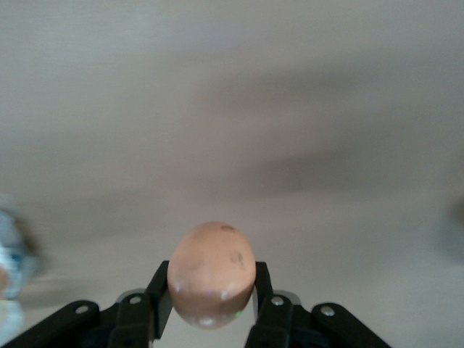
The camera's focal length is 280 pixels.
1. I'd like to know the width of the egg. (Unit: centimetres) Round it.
About 4 cm
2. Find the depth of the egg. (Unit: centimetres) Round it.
About 13 cm
